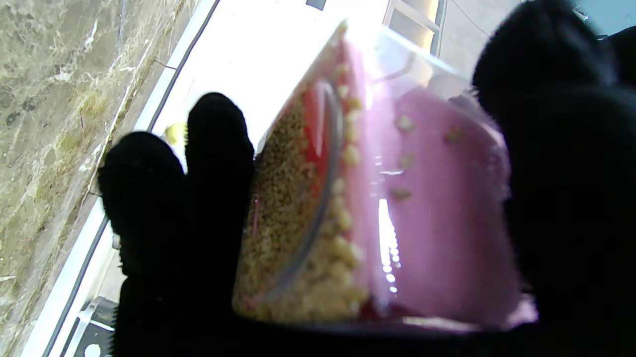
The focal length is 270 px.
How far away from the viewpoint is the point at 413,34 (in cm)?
60.2

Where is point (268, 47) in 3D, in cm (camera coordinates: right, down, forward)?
(-7.8, -24.9, 52.0)

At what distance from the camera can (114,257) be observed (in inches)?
15.87

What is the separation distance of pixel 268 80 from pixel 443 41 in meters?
0.476

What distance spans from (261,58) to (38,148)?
0.368 m

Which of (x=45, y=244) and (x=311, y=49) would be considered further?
(x=311, y=49)

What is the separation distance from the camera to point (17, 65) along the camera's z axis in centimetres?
19.6

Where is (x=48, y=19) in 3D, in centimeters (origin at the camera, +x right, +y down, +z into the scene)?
(-20.4, -12.5, 20.9)

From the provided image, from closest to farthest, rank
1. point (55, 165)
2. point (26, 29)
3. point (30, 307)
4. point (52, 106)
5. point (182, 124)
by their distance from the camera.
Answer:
point (26, 29) → point (52, 106) → point (55, 165) → point (30, 307) → point (182, 124)

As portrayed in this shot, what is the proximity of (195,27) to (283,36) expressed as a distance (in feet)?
0.563

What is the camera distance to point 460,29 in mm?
734

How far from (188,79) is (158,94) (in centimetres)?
5.9

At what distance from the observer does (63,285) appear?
37.4cm

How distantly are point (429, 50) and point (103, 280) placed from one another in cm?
74.9

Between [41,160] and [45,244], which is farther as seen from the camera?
[45,244]

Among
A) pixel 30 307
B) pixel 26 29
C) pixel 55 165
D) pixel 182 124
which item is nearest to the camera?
pixel 26 29

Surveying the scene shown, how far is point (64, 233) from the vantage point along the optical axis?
0.352 metres

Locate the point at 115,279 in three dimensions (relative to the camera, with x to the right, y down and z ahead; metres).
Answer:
(-0.284, 0.151, 0.396)

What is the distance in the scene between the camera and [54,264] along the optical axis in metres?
0.351

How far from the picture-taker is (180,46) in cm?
50.8

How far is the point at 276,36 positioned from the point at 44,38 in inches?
15.19

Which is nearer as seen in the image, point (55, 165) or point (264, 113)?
point (55, 165)

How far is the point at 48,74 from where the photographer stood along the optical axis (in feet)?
0.759
